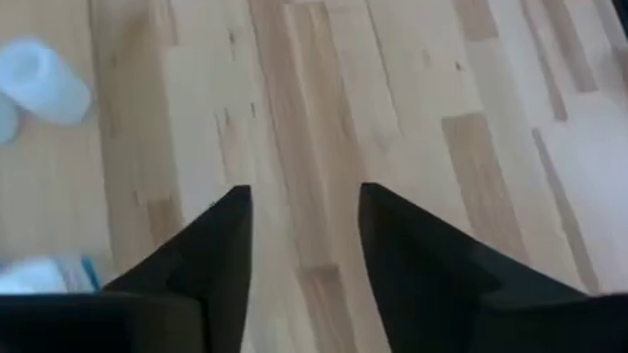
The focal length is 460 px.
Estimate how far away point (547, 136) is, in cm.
45.8
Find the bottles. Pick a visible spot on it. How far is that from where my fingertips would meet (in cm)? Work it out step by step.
Where the fingertips would meet: at (305, 206), depth ≈ 11.0 cm
Bottles: at (35, 80), depth ≈ 23.9 cm
Ahead = object depth - fingertip depth = 23.9 - 11.0 = 12.9 cm
Right of the fingertips ≈ -13.0 cm
Down from the fingertips ≈ -4.4 cm
Distance = √(ahead² + right² + down²) = √(12.9² + (-13.0)² + (-4.4)²) = 18.8 cm
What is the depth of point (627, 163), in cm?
45.4
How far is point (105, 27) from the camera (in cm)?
47.3
